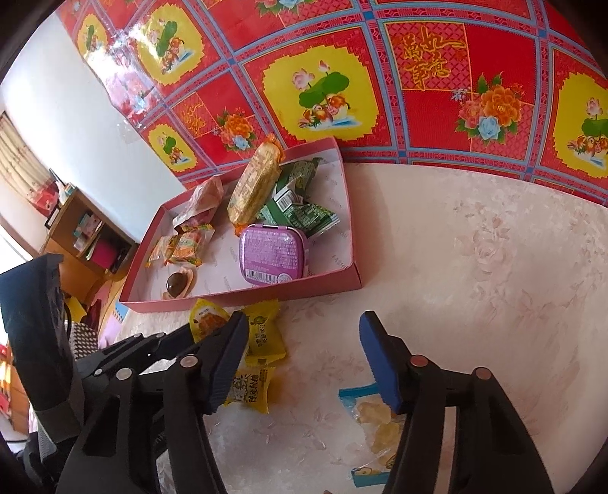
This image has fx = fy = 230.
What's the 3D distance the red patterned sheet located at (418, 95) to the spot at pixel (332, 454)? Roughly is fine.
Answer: 0.28 metres.
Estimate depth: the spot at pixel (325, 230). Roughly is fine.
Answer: 0.18 metres.
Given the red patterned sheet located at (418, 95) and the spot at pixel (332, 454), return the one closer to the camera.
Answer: The spot at pixel (332, 454).
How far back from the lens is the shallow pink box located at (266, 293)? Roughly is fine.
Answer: 0.16 metres.
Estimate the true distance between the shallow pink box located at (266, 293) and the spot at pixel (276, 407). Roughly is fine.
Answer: 0.08 metres.
